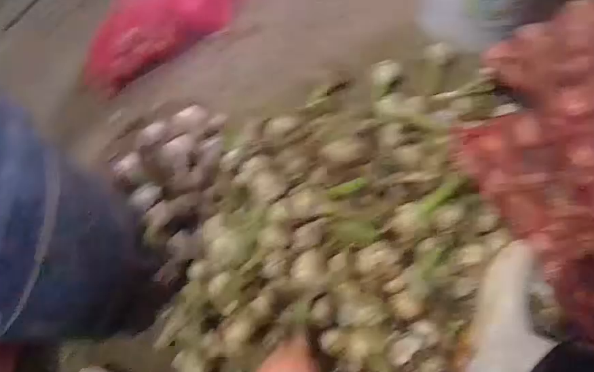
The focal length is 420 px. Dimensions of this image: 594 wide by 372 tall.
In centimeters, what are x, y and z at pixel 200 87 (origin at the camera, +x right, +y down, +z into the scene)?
(-22.4, -22.0, 91.5)

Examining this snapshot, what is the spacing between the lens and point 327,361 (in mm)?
565

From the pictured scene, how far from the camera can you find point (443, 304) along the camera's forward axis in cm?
60.4

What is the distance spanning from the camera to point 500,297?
0.524m

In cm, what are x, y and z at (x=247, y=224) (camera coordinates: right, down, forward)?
(-8.0, 5.9, 67.8)

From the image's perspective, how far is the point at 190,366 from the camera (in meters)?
0.673

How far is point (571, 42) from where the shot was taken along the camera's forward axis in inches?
17.13

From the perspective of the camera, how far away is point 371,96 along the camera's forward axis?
2.543 ft

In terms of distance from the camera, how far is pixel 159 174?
0.828m

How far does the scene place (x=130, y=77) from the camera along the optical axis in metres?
1.013

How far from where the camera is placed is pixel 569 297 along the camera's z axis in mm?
496
